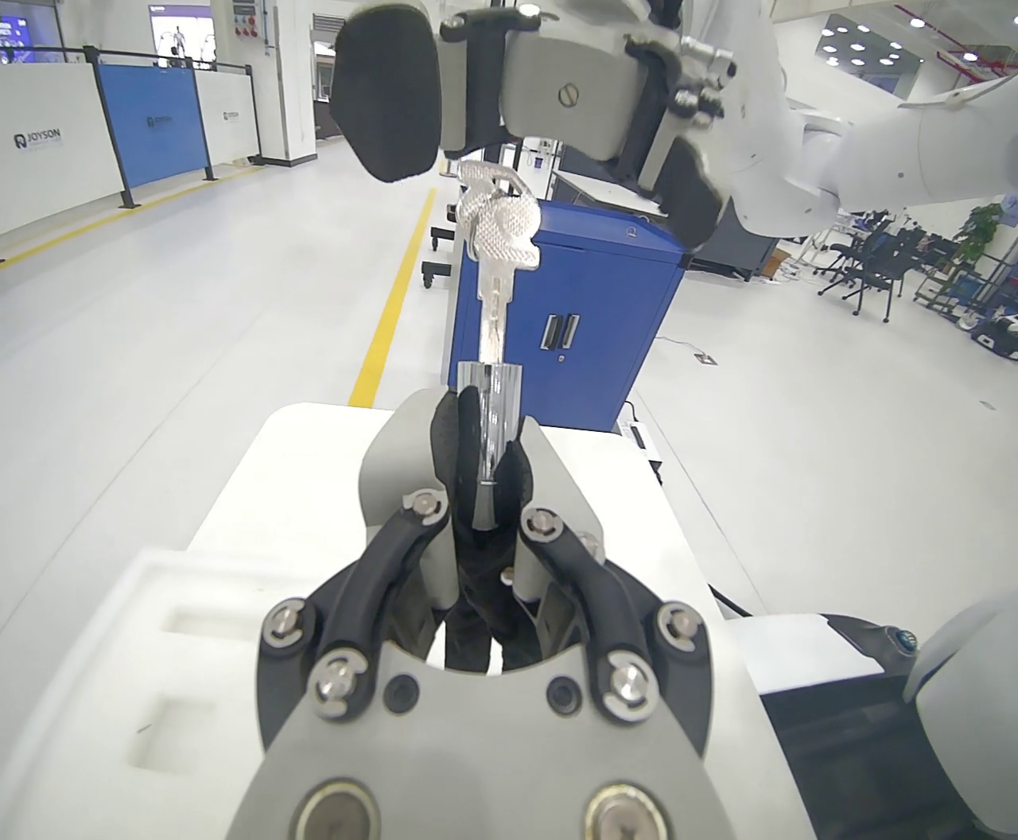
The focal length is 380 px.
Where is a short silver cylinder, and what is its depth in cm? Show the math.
Pixel: (499, 383)
Edge pixels: (489, 363), (489, 529)
Size in pixels = 529 - 363 = 166 px
Physical size: about 4.7 cm
Distance = focal length * physical size / size in pixels = 380 * 4.7 / 166 = 10.8 cm
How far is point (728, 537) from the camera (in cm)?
135.6
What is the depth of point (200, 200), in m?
3.344
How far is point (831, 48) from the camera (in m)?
4.418
